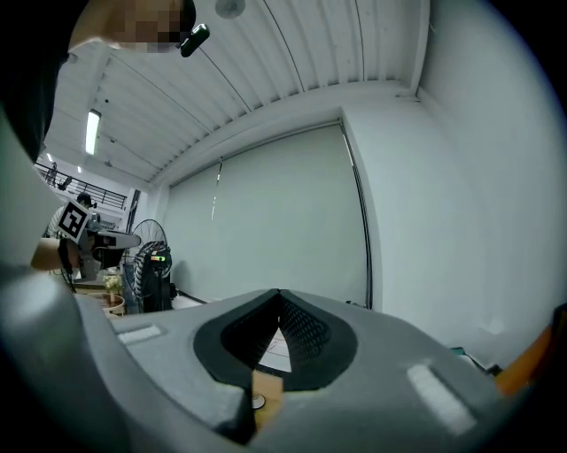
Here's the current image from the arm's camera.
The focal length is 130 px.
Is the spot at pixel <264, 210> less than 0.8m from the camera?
no
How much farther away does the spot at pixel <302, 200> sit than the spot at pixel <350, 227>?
roughly 0.195m
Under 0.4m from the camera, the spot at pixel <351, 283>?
no
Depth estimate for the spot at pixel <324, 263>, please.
roughly 1.024m
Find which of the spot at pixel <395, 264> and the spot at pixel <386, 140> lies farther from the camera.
the spot at pixel <386, 140>
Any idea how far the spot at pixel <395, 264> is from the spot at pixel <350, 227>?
roughly 0.437m
